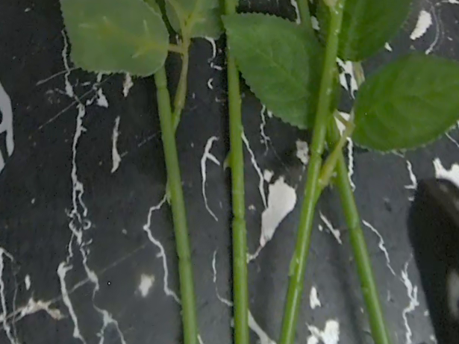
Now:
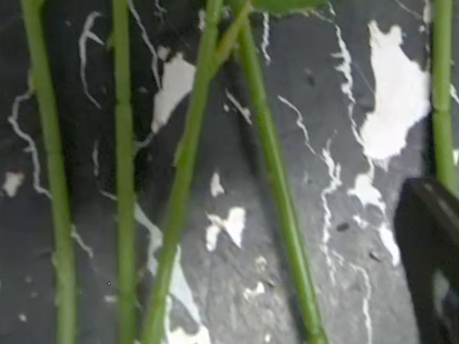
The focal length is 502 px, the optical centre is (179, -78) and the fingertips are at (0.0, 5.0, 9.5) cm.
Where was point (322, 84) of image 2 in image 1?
[397, 211]
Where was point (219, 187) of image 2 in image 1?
[316, 300]
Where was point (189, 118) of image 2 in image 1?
[298, 237]
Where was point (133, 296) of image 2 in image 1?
out of view
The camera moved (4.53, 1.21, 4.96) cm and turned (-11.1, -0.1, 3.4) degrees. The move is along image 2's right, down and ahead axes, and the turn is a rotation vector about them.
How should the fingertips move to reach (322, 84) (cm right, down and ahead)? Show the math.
Same point in image 1: (397, 211)
Lens distortion: small
With the camera's turn undone = (397, 211) rotated by (11.1, 0.1, -3.4) degrees = (393, 81)
Shift in x = 393 - 322 = 71 px
Pixels from centre = 393 - 179 = 214 px
Depth = (focal length × move right - pixels from centre × move ahead) / shift = (502 × 4.53 - 214 × 4.96) / 71 = (2274.06 - 1061.44) / 71 = 1212.62 / 71 = 17.1 cm
Right of the camera ≈ 4.9 cm
Down from the camera ≈ 5.2 cm
Offset = (right, down, depth) - fingertips = (4.9, 5.2, 17.1) - (0.0, 5.0, 9.5) = (4.9, 0.2, 7.6) cm
Is that point where the fingertips would close? no
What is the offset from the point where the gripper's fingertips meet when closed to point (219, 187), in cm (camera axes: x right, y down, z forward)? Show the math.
Same point in image 1: (316, 300)
Lens distortion: small
With the camera's turn undone = (316, 300) rotated by (11.1, 0.1, -3.4) degrees = (319, 158)
Shift in x = 319 - 219 = 100 px
Pixels from centre = 319 - 179 = 140 px
Depth = (focal length × move right - pixels from centre × move ahead) / shift = (502 × 4.53 - 140 × 4.96) / 100 = (2274.06 - 694.4) / 100 = 1579.66 / 100 = 15.8 cm
Right of the camera ≈ 1.3 cm
Down from the camera ≈ 7.8 cm
Offset = (right, down, depth) - fingertips = (1.3, 7.8, 15.8) - (0.0, 5.0, 9.5) = (1.3, 2.8, 6.3) cm
Is that point where the fingertips would close? no
